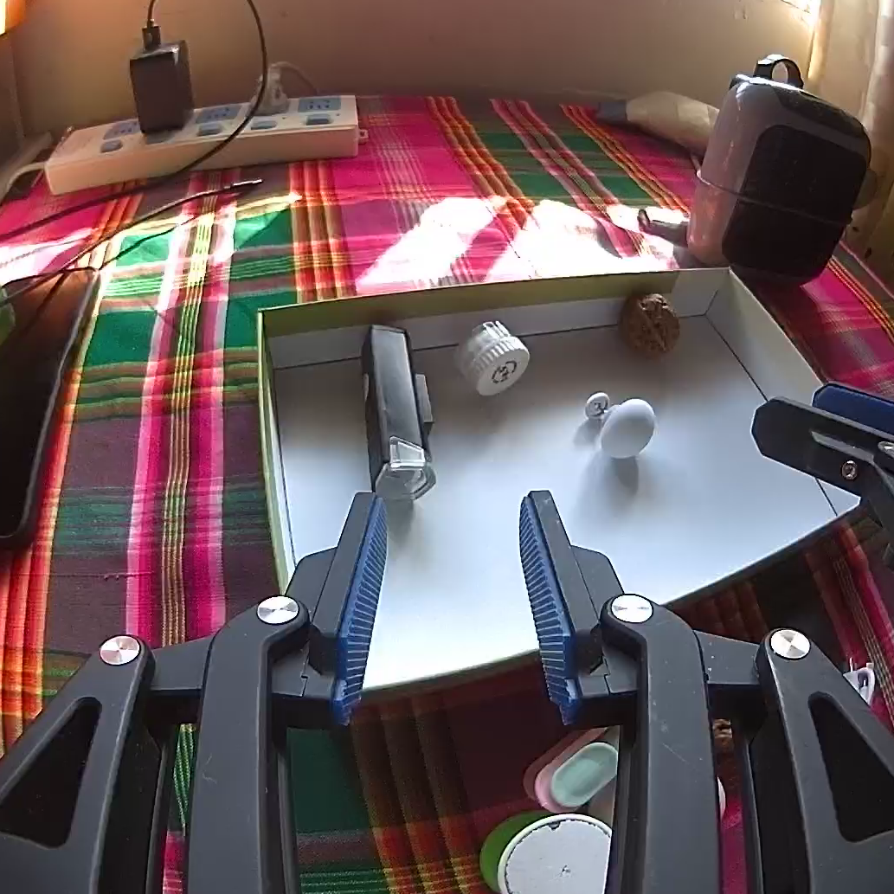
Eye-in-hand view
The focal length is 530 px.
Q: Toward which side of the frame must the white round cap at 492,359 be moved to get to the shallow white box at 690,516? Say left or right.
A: Right
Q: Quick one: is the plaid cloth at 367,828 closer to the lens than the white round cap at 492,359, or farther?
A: Closer
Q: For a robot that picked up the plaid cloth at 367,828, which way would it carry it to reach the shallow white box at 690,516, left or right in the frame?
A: Right
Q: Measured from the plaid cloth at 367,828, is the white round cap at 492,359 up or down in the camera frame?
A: Up
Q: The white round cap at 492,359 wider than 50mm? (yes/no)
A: No
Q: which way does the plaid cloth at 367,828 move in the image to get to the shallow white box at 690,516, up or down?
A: Up
